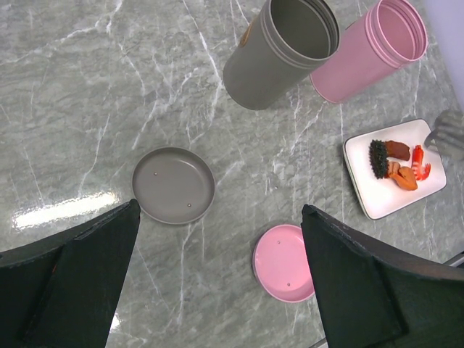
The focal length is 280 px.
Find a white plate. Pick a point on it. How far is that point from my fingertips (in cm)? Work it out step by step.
Where the fingertips would meet: at (219, 209), depth ~ 14.9 cm
White plate: at (380, 197), depth ~ 53.0 cm
Ahead = object depth - fingertip depth = 53.0 - 14.9 = 38.1 cm
Right of the fingertips ~ 28.8 cm
Down from the fingertips ~ 2.3 cm
Straight-line distance = sqrt(ahead**2 + right**2 + down**2) = sqrt(38.1**2 + 28.8**2 + 2.3**2) = 47.8 cm
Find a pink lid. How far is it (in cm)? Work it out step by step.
Pixel: (280, 267)
Edge pixels: (273, 228), (289, 301)
Apparent span = sqrt((289 - 273)**2 + (301 - 228)**2) = 75 px
True span ~ 10.8 cm
Distance from the camera = focal length * true span / apparent span = 280 * 10.8 / 75 = 40.3 cm
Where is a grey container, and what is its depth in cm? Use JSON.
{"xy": [292, 38], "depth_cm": 41.9}
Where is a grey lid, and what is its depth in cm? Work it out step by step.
Pixel: (172, 181)
Edge pixels: (133, 185), (214, 185)
Apparent span = 214 - 133 = 81 px
True span ~ 11.4 cm
Distance from the camera = focal length * true span / apparent span = 280 * 11.4 / 81 = 39.4 cm
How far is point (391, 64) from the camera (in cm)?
41.9
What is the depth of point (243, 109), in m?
0.47
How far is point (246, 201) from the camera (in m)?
0.45
